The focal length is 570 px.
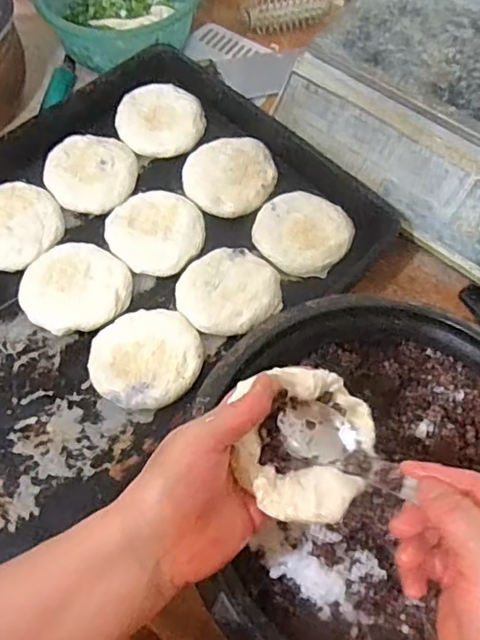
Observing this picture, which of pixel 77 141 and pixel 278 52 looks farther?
pixel 278 52

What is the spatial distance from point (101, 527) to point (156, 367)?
0.255m

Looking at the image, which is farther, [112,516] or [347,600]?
[347,600]

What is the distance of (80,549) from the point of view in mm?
314

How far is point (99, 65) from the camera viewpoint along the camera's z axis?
0.774m

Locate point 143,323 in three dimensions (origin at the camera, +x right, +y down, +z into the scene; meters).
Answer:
(-0.099, 0.004, 0.584)

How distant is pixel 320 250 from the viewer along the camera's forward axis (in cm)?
62.1

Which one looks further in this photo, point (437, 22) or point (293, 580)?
point (437, 22)

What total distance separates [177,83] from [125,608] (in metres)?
0.646

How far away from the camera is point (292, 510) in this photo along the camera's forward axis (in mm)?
346

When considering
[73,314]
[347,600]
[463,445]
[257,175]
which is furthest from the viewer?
[257,175]

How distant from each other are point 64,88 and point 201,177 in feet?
0.866

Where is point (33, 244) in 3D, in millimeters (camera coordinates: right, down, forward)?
(-231, -84, 639)

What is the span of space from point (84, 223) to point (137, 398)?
23.9 centimetres

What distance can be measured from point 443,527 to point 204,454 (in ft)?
0.449

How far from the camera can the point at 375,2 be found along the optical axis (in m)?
0.686

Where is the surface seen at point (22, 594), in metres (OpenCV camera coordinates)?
(-0.118, 0.149, 0.309)

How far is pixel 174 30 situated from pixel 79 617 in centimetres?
72.1

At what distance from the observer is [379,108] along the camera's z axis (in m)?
0.633

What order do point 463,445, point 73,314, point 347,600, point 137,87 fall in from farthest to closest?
point 137,87 > point 73,314 > point 463,445 > point 347,600

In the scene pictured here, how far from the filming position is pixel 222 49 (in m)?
0.814

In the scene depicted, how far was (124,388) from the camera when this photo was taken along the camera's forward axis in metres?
0.552

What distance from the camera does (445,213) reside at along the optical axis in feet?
2.031
